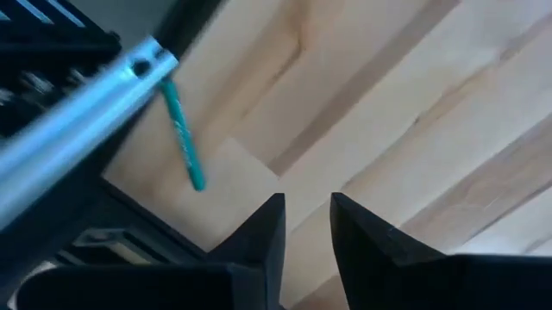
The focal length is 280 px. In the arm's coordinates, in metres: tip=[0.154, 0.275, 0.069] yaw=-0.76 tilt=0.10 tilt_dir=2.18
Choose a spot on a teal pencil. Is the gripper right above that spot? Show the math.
Teal pencil: pixel (184, 141)
Going straight down, the gripper lands at: (308, 137)
Offset right in the picture ≈ -0.090 m
Offset up in the picture ≈ -0.004 m
Picture right, in the arm's axes = (cos(yaw), sin(yaw)) = (cos(-0.76), sin(-0.76)) = (0.725, -0.689)
Picture up, in the arm's axes = (-sin(yaw), cos(yaw)) = (0.689, 0.725)
Move = offset right × picture right + offset up × picture up = -0.090 × (0.725, -0.689) + (-0.004) × (0.689, 0.725) = (-0.068, 0.059) m
New position = tip + move = (0.154, 0.275) + (-0.068, 0.059) = (0.086, 0.334) m
Length of the move = √((-0.068)² + 0.059²) = 0.090 m
Lined up (within 0.02 m)? 0.090 ≥ 0.02, so no
